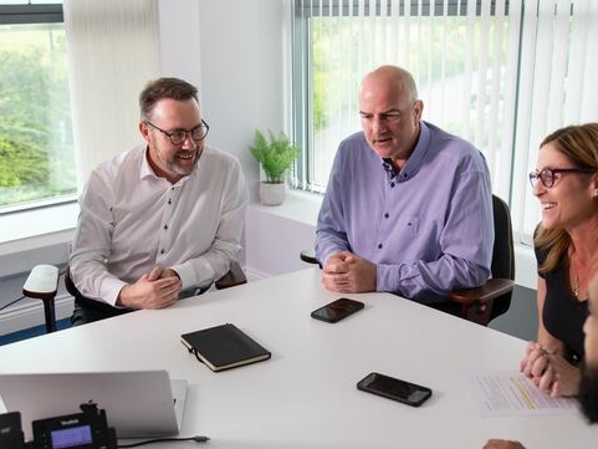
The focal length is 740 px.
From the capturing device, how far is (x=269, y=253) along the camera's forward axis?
13.9 feet

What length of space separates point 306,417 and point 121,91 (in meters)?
2.83

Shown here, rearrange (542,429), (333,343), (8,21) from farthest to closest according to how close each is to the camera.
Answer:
(8,21)
(333,343)
(542,429)

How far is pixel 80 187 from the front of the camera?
4.05 m

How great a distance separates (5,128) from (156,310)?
91.7 inches

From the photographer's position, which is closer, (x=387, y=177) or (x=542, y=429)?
(x=542, y=429)

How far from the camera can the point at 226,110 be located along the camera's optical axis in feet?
13.5

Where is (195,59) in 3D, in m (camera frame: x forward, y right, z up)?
(3.96, -0.56, 0.89)

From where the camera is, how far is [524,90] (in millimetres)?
3177

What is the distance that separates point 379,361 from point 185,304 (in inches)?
26.3

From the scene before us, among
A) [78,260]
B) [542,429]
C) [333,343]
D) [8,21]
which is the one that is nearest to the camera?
[542,429]

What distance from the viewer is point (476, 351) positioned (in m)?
1.84

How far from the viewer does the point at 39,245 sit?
3.66m

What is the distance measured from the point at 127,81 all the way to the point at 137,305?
82.8 inches

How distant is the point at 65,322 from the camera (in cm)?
385

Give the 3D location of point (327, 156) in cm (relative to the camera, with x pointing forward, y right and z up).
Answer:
(426, 16, 39)

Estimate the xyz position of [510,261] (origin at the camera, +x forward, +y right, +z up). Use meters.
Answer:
(2.58, 0.73, -0.13)

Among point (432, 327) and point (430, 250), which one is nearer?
point (432, 327)

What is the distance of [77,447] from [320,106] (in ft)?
10.5

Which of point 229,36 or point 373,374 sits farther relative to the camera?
point 229,36

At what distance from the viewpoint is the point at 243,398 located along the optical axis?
5.28ft

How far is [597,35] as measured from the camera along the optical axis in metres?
2.90

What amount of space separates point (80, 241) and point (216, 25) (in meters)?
1.86
